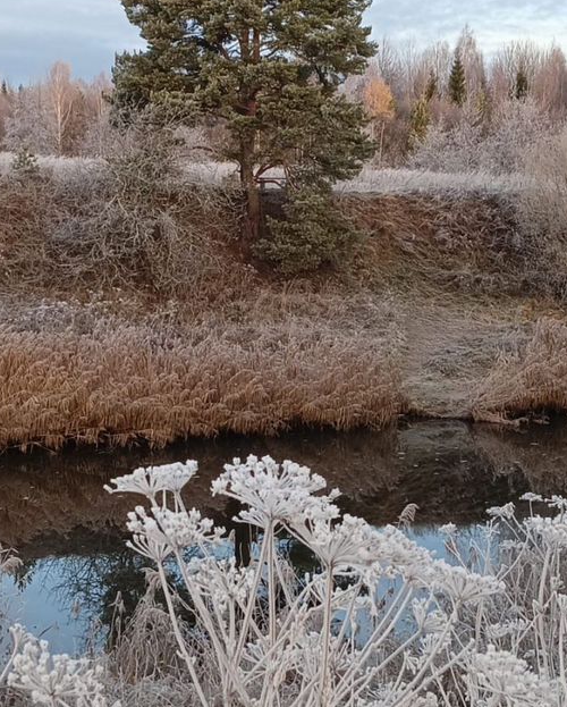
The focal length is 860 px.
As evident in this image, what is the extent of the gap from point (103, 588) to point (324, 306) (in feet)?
30.1

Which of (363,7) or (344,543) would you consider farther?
(363,7)

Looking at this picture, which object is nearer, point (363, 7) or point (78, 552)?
point (78, 552)

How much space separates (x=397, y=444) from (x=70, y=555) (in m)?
4.66

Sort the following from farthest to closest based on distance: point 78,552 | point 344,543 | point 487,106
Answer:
point 487,106
point 78,552
point 344,543

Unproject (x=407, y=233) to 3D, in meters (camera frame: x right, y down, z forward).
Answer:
(2.74, -2.65, 18.84)

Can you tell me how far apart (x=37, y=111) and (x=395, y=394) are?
26.1 m

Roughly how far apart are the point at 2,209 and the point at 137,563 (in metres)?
10.3

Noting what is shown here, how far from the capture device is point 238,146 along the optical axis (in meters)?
15.8

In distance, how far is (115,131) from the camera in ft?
49.4

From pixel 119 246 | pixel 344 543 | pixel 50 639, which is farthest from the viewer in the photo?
pixel 119 246

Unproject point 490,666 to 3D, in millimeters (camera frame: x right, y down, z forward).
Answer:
(322, 486, 1357)

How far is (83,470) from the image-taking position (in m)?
9.20

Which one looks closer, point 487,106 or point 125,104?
point 125,104

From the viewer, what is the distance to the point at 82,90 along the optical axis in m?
41.7

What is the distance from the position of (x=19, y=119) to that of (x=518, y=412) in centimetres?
2387

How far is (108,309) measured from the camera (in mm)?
13697

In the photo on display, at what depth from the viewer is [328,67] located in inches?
591

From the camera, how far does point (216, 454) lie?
32.3 ft

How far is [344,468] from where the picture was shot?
973 centimetres

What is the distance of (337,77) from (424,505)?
30.5ft

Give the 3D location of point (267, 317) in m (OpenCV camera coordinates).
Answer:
(-0.27, -0.60, 14.10)

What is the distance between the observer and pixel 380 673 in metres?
3.91
